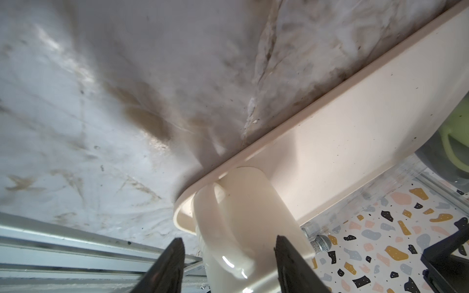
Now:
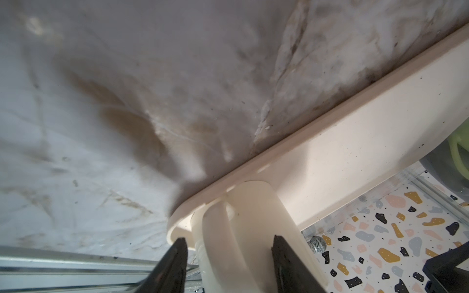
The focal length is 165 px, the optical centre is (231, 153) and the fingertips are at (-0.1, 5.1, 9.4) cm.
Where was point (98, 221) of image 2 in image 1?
[116, 203]
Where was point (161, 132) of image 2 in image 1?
[168, 126]
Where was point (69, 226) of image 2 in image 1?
[94, 207]
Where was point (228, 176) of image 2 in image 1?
[224, 164]
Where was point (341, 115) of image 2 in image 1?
[316, 108]
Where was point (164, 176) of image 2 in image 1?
[170, 164]
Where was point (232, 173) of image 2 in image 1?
[227, 162]
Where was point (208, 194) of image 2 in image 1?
[207, 180]
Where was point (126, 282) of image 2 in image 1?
[137, 270]
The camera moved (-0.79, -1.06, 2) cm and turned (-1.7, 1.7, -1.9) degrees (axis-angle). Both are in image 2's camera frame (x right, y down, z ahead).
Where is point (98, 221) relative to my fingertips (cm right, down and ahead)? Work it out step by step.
Match in image 1: (116, 203)
Lens distortion: small
Without the rotation = (116, 203) rotated by (1.7, -1.7, 1.9) degrees = (108, 195)
Parallax in y = 195 − 221 = -26 px
Pixels from centre = 195 − 153 = 42 px
Depth = (focal length × move down − pixels from centre × move ahead) / parallax = (165 × (-1.06) − 42 × 2) / (-26) = (-174.9 − 84) / (-26) = -258.9 / (-26) = 10.0 cm
Right of the camera ≈ -8.1 cm
Down from the camera ≈ 3.8 cm
From the fingertips = (right, down, depth) − fingertips = (-8.1, 3.8, 10.0) − (-0.1, 5.1, 9.4) = (-8.0, -1.3, 0.6) cm
Is that point where the fingertips would close? no
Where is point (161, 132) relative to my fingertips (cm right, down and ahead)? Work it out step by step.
Match in image 1: (168, 126)
Lens distortion: small
Without the rotation = (168, 126) rotated by (1.7, -1.7, 1.9) degrees = (163, 118)
Parallax in y = 118 − 132 = -14 px
Pixels from centre = 118 − 153 = -35 px
Depth = (focal length × move down − pixels from centre × move ahead) / parallax = (165 × (-1.06) − (-35) × 2) / (-14) = (-174.9 − (-70)) / (-14) = -104.9 / (-14) = 7.5 cm
Right of the camera = (x − centre x) × depth / focal length = (161 − 231) × 7.5 / 165 = -3.2 cm
Down from the camera = (y − centre y) × depth / focal length = (132 − 153) × 7.5 / 165 = -1.0 cm
From the fingertips = (right, down, depth) − fingertips = (-3.2, -1.0, 7.5) − (-0.1, 5.1, 9.4) = (-3.1, -6.1, -1.9) cm
Is that point where the fingertips would close? no
